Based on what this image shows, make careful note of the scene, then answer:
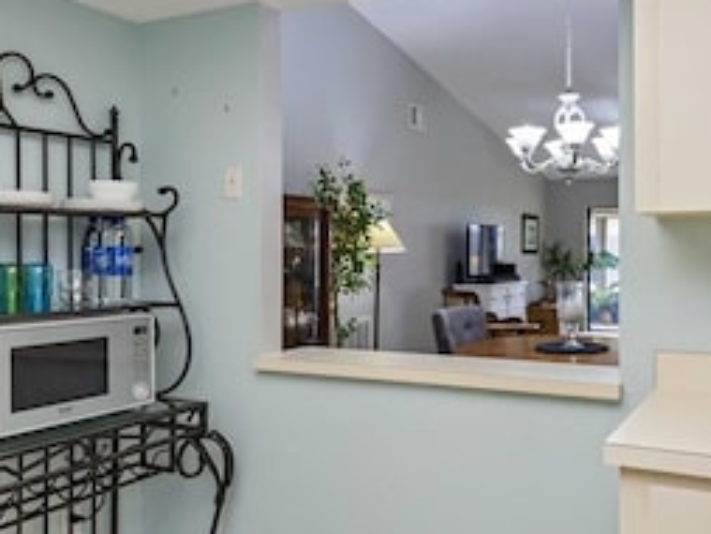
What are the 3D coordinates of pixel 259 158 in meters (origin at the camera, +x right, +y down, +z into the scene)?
(-0.31, -0.37, 2.67)

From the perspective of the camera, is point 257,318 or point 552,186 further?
point 552,186

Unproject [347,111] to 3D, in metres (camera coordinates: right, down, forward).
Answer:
(-0.03, -1.10, 5.44)

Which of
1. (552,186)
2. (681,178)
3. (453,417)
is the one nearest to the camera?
(681,178)

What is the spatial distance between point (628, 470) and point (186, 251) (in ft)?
6.09

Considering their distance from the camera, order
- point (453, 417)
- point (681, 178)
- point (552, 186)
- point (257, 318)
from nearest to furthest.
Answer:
point (681, 178) → point (453, 417) → point (257, 318) → point (552, 186)

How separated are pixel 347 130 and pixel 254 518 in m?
3.32

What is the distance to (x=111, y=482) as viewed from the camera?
2.61 metres

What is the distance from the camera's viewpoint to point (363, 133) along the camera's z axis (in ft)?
18.6

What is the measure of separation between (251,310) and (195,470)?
1.93ft

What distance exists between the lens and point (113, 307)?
2597 mm

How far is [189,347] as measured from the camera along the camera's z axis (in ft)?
9.21

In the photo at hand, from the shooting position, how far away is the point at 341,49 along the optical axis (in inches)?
210

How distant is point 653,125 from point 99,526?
2.31 metres

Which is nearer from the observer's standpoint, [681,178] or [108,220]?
[681,178]

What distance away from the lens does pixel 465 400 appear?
2255mm

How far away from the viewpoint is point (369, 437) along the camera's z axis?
244 centimetres

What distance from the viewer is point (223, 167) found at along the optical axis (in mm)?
2748

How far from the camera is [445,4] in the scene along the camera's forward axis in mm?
5358

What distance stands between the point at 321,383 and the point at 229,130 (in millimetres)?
930

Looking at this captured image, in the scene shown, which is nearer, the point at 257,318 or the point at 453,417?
the point at 453,417

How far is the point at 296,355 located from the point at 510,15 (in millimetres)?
3611

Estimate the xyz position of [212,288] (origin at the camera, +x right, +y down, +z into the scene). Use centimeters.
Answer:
(-48, 7, 278)
